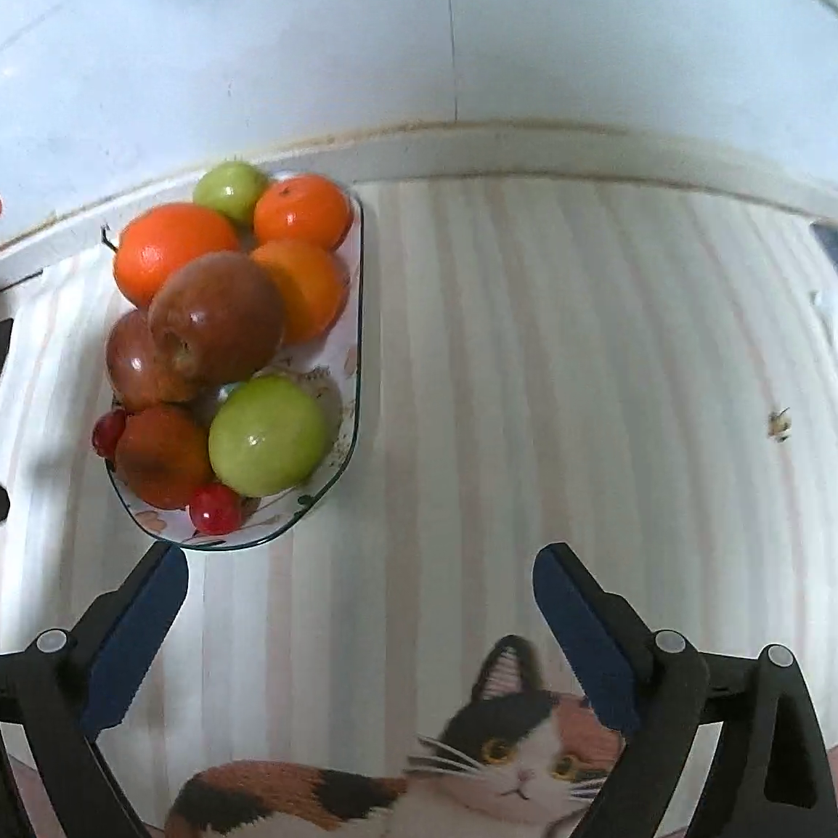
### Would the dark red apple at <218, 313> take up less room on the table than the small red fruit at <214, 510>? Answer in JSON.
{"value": "no"}

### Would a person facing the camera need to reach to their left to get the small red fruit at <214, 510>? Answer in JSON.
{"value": "no"}

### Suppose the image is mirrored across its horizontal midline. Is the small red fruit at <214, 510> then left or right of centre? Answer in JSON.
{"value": "left"}

